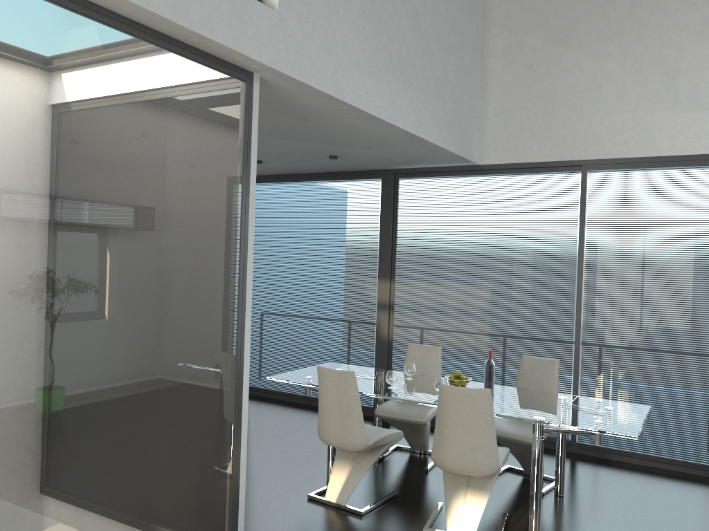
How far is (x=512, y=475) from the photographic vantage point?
4988 mm

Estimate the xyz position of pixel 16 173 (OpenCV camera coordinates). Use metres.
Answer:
(-1.22, -0.33, 2.22)

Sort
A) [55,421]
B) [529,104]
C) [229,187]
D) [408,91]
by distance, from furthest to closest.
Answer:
[529,104] → [408,91] → [229,187] → [55,421]

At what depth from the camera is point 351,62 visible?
12.9ft

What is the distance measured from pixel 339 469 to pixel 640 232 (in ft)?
10.9

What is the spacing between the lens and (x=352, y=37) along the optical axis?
12.9 ft

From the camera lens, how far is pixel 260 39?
3.14 m

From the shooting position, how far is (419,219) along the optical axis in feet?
21.3

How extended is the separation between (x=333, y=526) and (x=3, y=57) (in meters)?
3.17

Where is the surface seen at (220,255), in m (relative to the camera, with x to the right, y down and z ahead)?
(-0.69, -0.05, 3.16)

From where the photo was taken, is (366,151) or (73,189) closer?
(73,189)

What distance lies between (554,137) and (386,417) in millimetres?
3023

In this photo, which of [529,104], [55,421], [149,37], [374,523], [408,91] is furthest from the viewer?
[529,104]

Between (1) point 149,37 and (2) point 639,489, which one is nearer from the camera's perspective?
(1) point 149,37

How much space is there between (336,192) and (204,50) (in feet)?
13.2

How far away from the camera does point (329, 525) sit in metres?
3.93

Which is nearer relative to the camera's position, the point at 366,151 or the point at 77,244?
the point at 77,244

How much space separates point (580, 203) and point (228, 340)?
378 cm

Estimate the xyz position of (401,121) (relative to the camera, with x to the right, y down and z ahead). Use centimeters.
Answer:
(35, -108, 457)

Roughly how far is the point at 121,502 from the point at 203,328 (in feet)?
2.82

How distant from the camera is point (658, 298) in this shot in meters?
5.32

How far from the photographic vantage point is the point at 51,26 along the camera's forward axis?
2.32m

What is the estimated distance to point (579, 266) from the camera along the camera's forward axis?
5648 millimetres
